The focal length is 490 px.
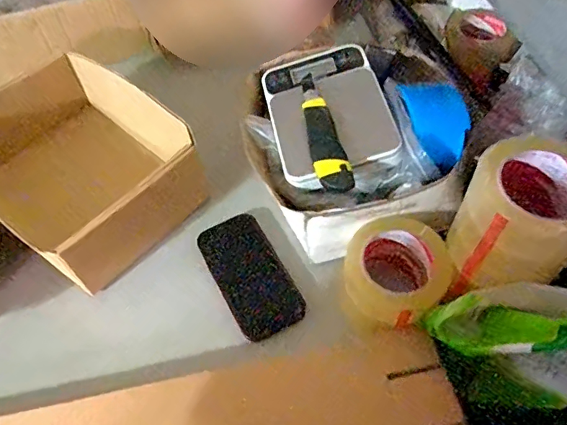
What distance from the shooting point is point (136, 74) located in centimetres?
89.9

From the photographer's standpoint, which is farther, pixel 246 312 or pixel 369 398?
pixel 246 312

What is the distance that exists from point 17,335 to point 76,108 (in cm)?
33.4

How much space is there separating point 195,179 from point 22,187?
0.789ft

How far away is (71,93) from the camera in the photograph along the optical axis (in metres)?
0.726

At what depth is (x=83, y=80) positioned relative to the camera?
0.738 meters

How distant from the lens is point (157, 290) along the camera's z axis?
65.7 cm

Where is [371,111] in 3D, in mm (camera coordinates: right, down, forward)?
(118, -135, 655)

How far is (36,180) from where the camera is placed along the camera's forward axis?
690 mm

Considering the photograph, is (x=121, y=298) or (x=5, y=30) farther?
(x=5, y=30)

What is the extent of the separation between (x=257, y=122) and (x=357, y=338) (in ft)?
1.000

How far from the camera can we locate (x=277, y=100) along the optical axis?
2.117 feet

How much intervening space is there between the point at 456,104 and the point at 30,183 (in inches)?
23.14

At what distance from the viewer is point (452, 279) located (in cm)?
52.2

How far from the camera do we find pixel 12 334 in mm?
602

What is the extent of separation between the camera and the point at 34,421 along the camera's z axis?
0.510m

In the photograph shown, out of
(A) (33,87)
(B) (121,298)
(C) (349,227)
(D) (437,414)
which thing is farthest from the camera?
(A) (33,87)

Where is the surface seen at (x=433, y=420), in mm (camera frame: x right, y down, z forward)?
(147, 205, 482)

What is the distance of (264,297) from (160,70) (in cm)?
53.2

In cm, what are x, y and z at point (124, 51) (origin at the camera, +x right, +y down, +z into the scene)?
(-28.5, -28.8, 87.8)

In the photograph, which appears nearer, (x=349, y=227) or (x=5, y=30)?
(x=349, y=227)

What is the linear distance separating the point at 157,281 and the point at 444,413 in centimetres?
38.4

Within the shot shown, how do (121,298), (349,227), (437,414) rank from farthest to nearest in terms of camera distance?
(121,298)
(349,227)
(437,414)
